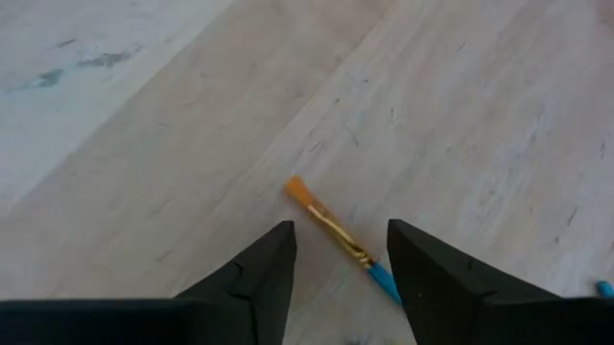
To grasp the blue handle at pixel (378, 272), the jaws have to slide right.
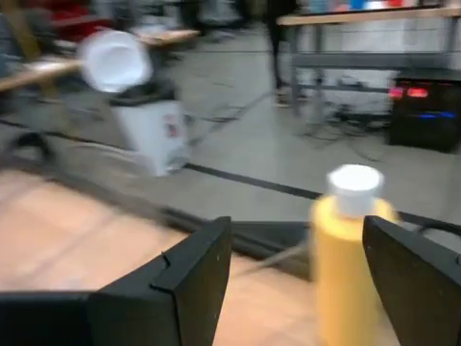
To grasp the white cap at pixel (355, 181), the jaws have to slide right.
